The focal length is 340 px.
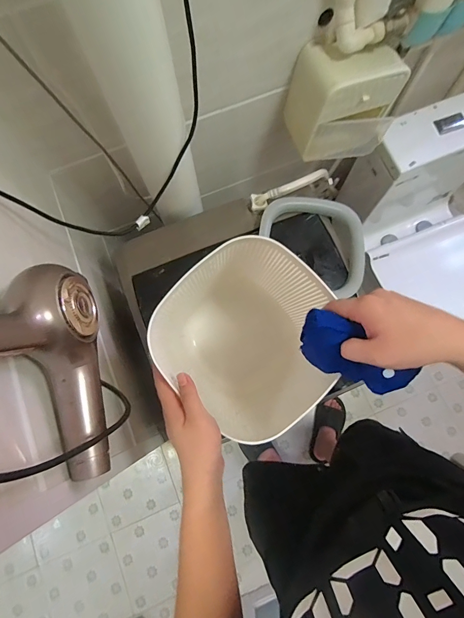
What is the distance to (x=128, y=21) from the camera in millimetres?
405

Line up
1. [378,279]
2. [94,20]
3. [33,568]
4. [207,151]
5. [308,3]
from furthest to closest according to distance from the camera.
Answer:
[33,568], [378,279], [207,151], [308,3], [94,20]

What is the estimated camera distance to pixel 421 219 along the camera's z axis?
1.267 meters

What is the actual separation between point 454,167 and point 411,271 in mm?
340

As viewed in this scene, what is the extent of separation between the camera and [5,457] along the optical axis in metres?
0.302

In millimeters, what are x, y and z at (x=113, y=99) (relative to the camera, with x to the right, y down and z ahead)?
(-175, -309, 503)

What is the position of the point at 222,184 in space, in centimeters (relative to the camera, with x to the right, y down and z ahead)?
(-3.0, -37.8, 103.4)

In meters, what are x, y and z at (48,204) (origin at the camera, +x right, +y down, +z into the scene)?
(-0.363, -0.207, 0.673)

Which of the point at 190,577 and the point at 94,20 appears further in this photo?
the point at 94,20

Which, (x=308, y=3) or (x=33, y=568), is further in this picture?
(x=33, y=568)

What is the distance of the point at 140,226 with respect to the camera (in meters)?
0.651

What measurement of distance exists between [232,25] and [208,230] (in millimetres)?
387

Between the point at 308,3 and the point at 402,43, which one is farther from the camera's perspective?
the point at 402,43

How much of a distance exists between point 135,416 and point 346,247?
0.562 meters

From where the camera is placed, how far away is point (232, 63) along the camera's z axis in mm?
702

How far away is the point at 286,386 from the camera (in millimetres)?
711

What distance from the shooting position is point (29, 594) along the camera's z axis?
4.260ft

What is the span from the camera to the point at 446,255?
47.11 inches

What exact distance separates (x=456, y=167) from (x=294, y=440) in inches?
44.63

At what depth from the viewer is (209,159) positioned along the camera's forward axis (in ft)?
3.217

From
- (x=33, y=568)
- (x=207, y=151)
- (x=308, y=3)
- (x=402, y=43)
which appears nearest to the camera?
(x=308, y=3)

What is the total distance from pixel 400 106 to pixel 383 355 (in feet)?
3.403

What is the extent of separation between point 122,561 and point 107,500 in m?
0.224
